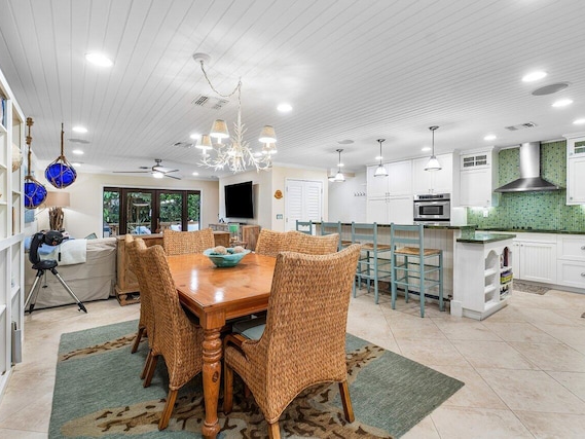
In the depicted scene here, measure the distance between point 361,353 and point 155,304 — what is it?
163 centimetres

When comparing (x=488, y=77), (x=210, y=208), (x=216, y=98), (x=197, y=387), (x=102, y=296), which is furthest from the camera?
(x=210, y=208)

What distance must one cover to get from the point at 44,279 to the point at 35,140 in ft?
9.06

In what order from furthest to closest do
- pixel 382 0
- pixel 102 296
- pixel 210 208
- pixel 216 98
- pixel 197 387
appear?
pixel 210 208, pixel 102 296, pixel 216 98, pixel 197 387, pixel 382 0

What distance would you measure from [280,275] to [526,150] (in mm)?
5646

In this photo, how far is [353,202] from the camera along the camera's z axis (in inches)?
322

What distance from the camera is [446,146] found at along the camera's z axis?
17.0ft

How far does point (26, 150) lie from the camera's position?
544 cm

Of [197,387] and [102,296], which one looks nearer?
[197,387]

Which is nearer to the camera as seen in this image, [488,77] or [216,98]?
[488,77]

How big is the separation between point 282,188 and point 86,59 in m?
4.81

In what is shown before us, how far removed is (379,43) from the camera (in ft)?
6.96

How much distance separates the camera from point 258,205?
291 inches

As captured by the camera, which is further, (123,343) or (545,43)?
(123,343)

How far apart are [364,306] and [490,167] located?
143 inches

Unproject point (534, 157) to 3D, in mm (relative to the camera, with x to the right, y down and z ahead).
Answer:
(4054, -1034, 4897)

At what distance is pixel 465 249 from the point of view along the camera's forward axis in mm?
3296

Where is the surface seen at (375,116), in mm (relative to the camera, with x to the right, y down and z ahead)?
(1027, -1260, 3674)

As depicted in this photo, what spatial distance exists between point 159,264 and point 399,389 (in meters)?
1.67

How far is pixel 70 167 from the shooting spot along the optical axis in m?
3.83

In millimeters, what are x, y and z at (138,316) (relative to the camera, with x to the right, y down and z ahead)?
(-1731, 1091, 3515)

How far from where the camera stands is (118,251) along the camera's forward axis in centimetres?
405

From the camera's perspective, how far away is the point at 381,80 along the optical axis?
2710 millimetres
